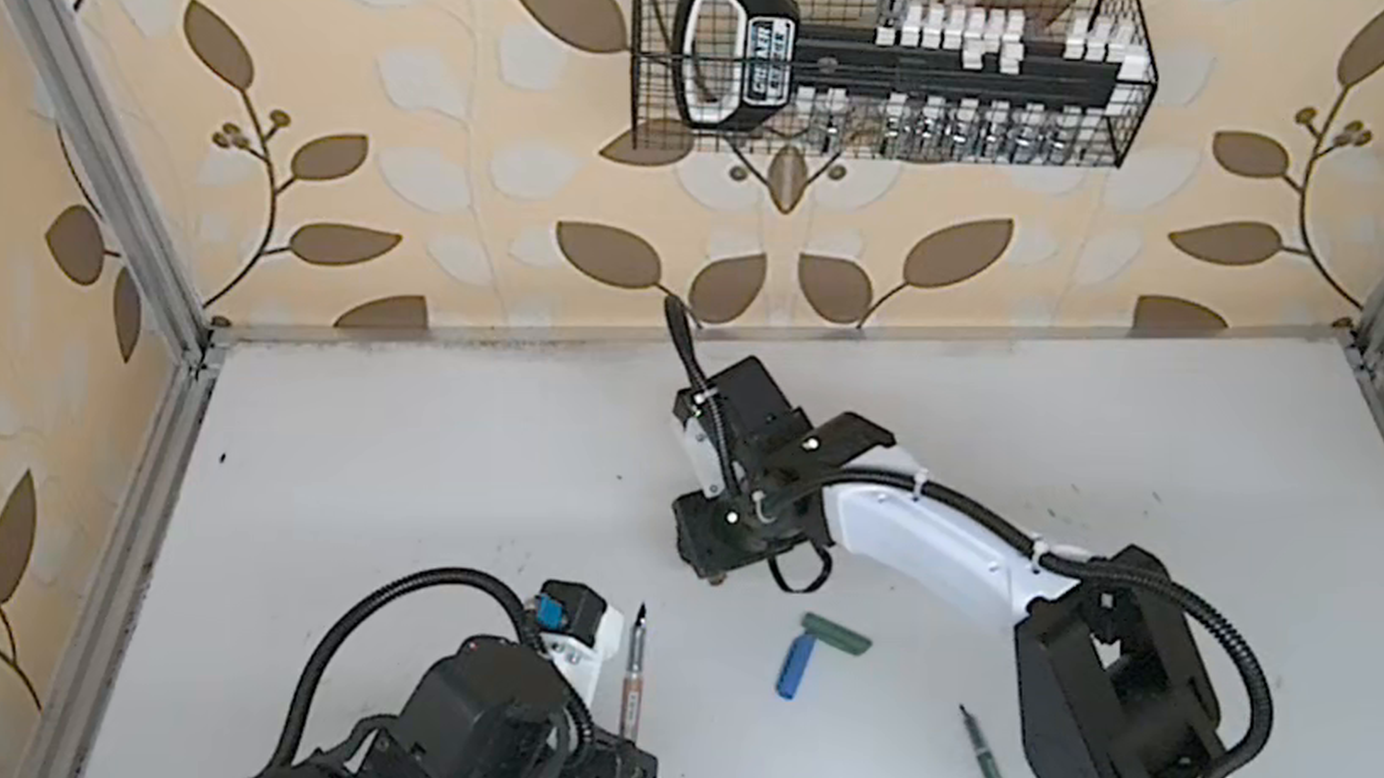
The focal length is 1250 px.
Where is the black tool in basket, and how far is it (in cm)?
(745, 51), 84.6 cm
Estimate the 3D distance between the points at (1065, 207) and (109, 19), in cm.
83.1
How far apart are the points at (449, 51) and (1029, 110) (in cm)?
47.0
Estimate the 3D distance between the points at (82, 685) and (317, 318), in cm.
41.8
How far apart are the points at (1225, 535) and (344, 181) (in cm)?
84.2
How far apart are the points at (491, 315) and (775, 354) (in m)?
0.288
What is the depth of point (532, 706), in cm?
55.6
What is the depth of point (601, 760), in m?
0.642
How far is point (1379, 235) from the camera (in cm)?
116.4
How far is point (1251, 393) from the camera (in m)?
1.172
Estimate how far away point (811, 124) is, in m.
0.885
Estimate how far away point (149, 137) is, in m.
1.089
